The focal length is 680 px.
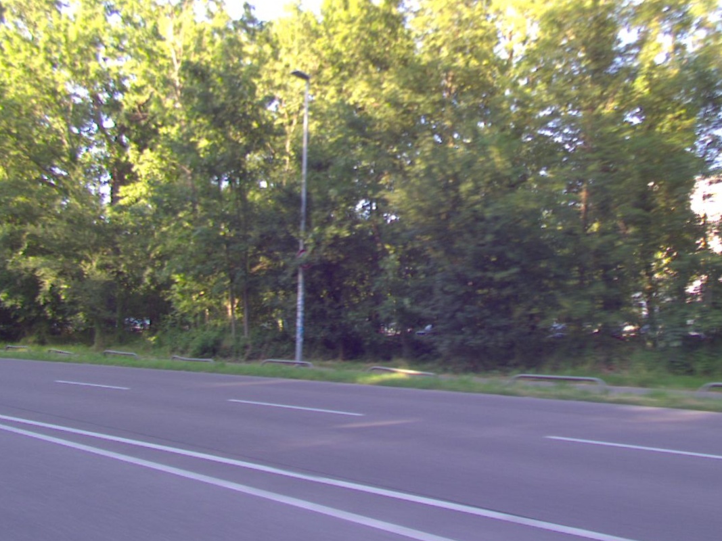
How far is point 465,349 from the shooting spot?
56.4 feet

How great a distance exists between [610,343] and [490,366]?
3057mm

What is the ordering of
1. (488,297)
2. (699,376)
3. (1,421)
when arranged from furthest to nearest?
(488,297)
(699,376)
(1,421)

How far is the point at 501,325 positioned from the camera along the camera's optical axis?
16.0 meters

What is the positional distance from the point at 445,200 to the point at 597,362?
5.18m

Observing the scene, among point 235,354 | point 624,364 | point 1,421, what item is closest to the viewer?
point 1,421

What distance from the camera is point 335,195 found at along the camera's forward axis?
17718 mm

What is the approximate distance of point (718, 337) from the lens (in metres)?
14.3

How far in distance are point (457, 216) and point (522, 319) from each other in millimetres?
2954

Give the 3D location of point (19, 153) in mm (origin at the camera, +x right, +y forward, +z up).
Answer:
(-15472, 32809, 5176)

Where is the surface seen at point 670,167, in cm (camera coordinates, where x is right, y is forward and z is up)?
(756, 1598, 245)

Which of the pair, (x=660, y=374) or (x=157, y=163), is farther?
(x=157, y=163)

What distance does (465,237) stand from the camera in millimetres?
16480

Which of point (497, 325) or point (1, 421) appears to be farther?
point (497, 325)

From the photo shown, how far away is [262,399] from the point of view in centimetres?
1182

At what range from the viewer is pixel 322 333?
2076 cm

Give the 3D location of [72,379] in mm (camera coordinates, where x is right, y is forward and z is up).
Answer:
(-6868, 16835, -2553)

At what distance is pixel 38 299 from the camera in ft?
110

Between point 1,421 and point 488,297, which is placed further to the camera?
point 488,297

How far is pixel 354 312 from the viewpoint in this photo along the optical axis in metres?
21.1

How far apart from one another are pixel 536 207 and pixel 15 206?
28.1m

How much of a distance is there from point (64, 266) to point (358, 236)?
15088mm

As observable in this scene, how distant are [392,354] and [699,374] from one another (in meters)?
10.1
